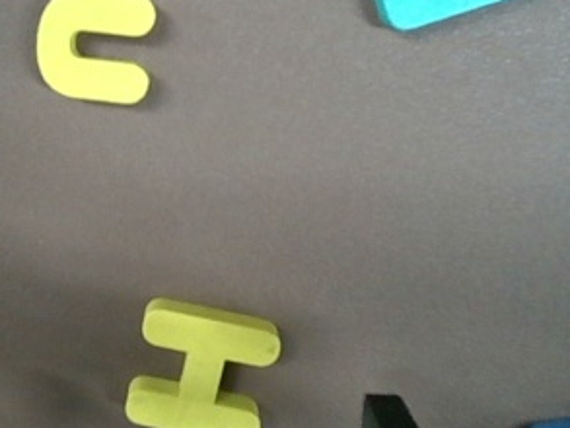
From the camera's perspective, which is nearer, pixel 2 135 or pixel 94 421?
pixel 2 135

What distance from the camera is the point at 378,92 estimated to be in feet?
0.56

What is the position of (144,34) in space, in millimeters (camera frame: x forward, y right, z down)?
(160, -31, -39)

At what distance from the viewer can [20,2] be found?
15.6 cm

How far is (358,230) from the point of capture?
0.18 m

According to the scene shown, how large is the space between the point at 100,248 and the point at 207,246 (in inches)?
0.98

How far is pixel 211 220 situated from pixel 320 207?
0.03 m

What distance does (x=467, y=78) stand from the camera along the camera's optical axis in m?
0.17

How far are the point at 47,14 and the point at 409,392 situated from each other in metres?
0.12

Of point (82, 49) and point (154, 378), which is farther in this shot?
point (154, 378)

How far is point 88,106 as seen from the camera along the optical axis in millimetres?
164

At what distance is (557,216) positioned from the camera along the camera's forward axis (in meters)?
0.18

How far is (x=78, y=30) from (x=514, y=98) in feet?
0.32

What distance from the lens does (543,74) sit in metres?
0.17

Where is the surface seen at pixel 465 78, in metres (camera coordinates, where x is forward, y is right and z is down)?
(0.171, 0.040, -0.030)

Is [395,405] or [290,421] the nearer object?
[395,405]

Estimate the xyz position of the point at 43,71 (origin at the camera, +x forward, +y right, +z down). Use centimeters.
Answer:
(15.3, -5.1, -3.0)

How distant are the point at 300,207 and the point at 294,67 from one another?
0.105ft

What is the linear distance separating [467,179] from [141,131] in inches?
2.94

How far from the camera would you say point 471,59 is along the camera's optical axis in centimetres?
17.0

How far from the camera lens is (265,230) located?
6.92 inches
